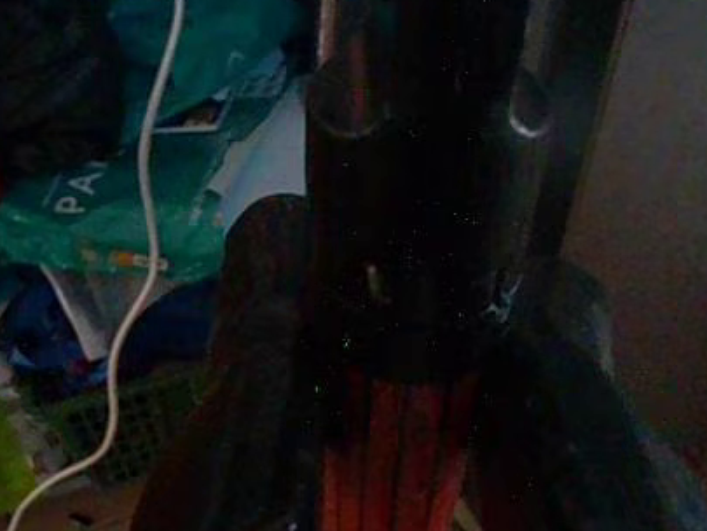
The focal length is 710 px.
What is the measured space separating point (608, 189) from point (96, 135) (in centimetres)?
41.3

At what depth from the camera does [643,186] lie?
21.03 inches

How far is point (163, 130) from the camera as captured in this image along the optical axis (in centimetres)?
64.7

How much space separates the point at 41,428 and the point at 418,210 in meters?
0.780

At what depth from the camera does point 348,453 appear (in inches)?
3.57

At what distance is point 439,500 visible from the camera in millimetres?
99

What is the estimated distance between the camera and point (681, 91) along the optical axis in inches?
19.27

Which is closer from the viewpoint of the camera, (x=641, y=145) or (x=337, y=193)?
(x=337, y=193)

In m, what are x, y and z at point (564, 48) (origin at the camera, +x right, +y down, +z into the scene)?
(0.138, -0.142, 0.467)

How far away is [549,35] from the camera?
0.475 meters

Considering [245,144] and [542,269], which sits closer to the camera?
[542,269]

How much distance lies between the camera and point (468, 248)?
66 millimetres

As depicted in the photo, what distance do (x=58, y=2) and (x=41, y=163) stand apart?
12.8 centimetres

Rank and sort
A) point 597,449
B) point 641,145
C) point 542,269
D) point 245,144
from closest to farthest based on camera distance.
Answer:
point 597,449 → point 542,269 → point 641,145 → point 245,144

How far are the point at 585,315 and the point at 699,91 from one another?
47.9 centimetres

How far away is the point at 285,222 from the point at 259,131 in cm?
57.1

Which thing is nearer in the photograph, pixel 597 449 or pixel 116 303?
pixel 597 449

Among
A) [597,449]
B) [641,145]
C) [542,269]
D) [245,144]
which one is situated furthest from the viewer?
[245,144]

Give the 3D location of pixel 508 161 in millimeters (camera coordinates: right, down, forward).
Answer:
(14, -9, 62)

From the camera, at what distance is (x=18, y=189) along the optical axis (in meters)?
0.577

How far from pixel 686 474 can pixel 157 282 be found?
22.11 inches

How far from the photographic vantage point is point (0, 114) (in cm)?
54.1

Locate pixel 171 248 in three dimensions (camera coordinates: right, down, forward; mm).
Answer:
(-147, -13, 572)
